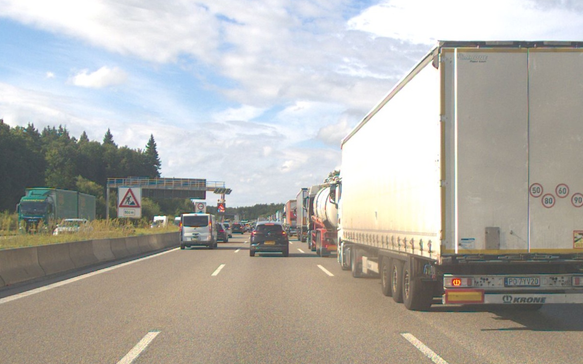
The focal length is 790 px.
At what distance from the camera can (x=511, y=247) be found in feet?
36.8

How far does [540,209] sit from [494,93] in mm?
1701

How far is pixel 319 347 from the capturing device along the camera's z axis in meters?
9.65

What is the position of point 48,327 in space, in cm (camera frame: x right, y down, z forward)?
(-356, 203, 1146)

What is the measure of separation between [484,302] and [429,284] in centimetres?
87

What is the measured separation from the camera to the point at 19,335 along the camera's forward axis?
1064 centimetres

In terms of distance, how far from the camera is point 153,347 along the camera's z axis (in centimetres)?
964

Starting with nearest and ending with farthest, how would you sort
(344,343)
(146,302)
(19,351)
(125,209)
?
(19,351)
(344,343)
(146,302)
(125,209)

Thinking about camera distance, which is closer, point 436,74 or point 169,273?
point 436,74

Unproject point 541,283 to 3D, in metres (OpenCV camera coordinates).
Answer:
(3.65, 1.41, 11.50)

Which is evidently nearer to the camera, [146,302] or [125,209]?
[146,302]

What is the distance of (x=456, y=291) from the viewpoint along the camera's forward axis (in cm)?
1137

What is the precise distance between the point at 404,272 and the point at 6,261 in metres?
10.3

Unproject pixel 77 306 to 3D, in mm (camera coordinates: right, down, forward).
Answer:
(-3950, 2181, 14436)

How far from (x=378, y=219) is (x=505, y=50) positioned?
654cm

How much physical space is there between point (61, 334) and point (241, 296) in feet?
19.5

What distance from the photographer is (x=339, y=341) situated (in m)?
10.2

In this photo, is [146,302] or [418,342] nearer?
[418,342]

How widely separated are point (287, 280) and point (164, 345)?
10810mm

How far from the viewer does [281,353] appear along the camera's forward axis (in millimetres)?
9222

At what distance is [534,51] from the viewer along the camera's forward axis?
449 inches

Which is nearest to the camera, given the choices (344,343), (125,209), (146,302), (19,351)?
(19,351)

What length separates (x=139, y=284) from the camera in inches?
777
